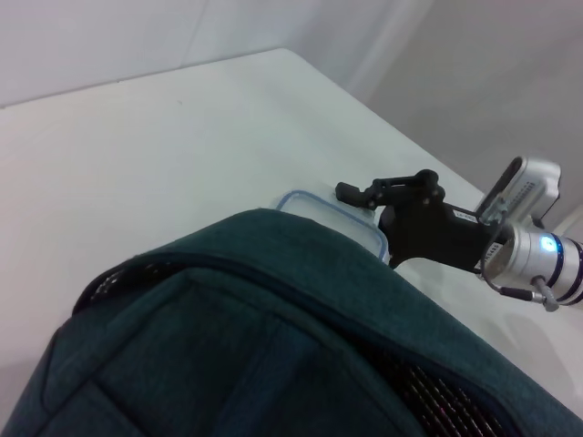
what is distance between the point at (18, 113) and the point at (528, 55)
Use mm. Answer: Close to 1416mm.
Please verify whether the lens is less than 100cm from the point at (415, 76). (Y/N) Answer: N
